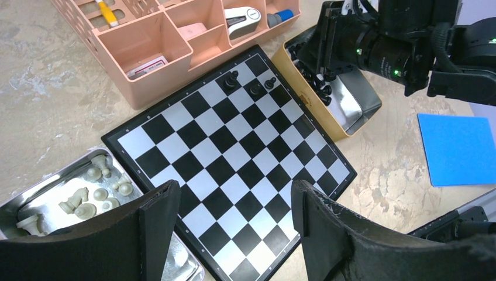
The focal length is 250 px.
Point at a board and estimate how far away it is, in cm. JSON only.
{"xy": [228, 140], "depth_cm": 36.4}
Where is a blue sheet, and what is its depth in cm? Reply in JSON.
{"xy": [457, 137], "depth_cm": 57.6}
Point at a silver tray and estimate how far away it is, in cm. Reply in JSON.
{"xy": [37, 202], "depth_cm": 27.5}
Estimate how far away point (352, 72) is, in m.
0.462
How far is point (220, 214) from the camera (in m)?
0.336
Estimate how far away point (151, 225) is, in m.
0.103
